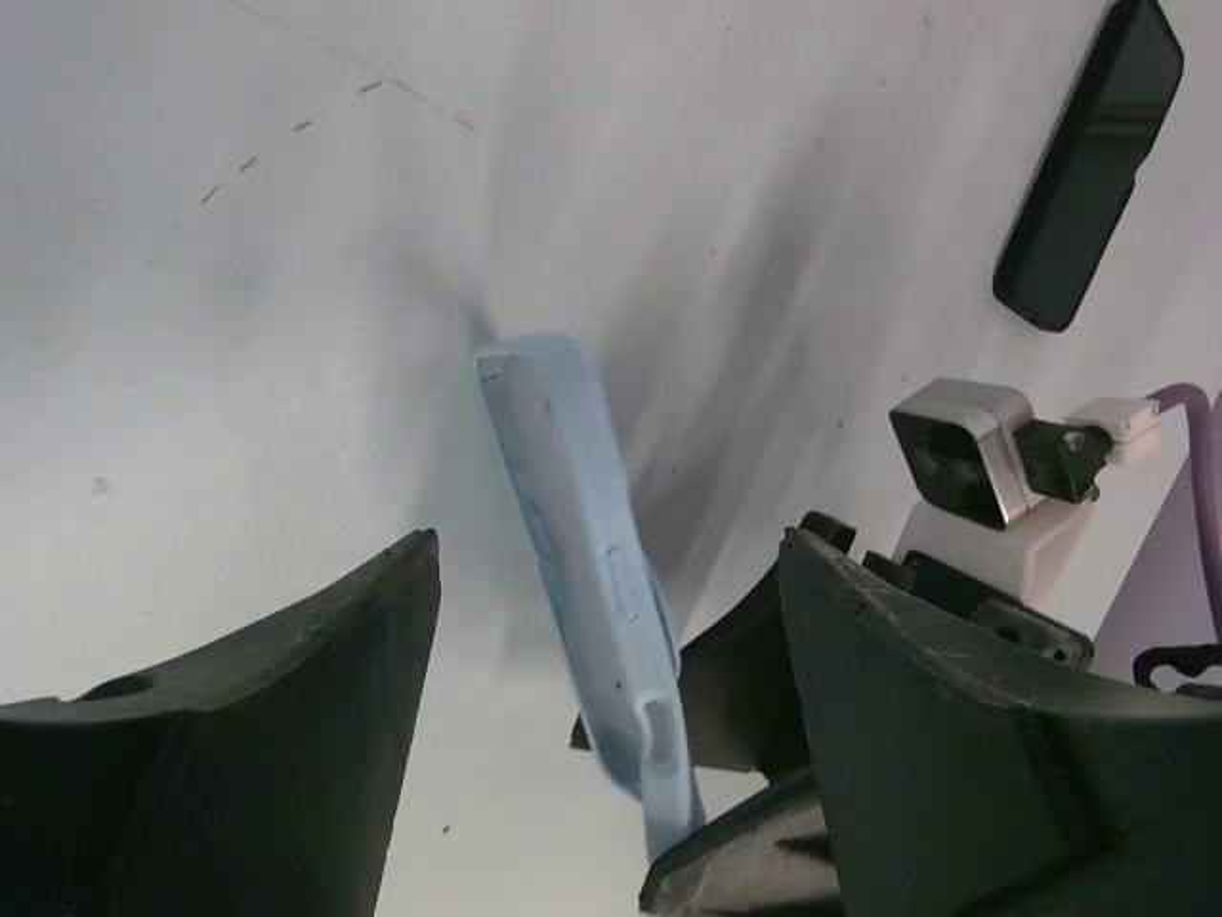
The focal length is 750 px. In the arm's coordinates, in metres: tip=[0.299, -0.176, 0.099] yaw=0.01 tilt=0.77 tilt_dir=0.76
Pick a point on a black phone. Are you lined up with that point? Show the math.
Black phone: at (1131, 75)
Where the gripper would land, going straight down: (429, 428)
Offset right in the picture ≈ 0.367 m
Offset up in the picture ≈ 0.108 m
Picture right, in the arm's axes = (cos(yaw), sin(yaw)) = (cos(0.01), sin(0.01)) = (1.000, 0.010)
Picture up, in the arm's axes = (-sin(yaw), cos(yaw)) = (-0.010, 1.000)
Move = offset right × picture right + offset up × picture up = 0.367 × (1.000, 0.010) + 0.108 × (-0.010, 1.000) = (0.366, 0.112) m
Target = tip + move = (0.299, -0.176) + (0.366, 0.112) = (0.665, -0.064) m
Length of the move = √(0.366² + 0.112²) = 0.383 m
Lined up (within 0.02 m)? 0.383 ≥ 0.02, so no
